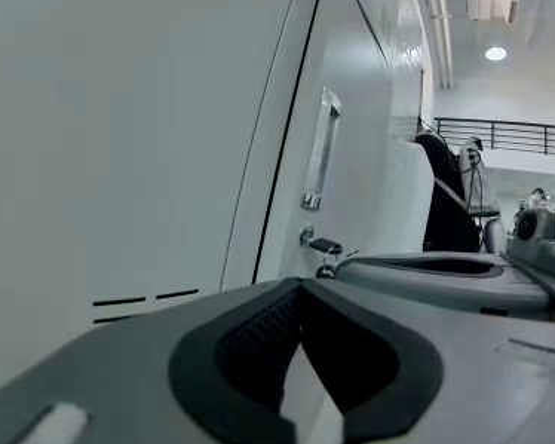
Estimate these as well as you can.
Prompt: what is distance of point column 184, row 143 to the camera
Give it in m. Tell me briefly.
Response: It's roughly 0.116 m from the lens.

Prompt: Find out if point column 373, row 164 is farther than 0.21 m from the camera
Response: Yep.

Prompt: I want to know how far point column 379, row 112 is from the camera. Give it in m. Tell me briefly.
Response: It's 0.324 m away.

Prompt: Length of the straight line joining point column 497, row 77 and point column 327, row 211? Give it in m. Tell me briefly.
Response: Roughly 6.778 m.

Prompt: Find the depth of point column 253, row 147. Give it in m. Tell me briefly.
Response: Looks like 0.154 m.

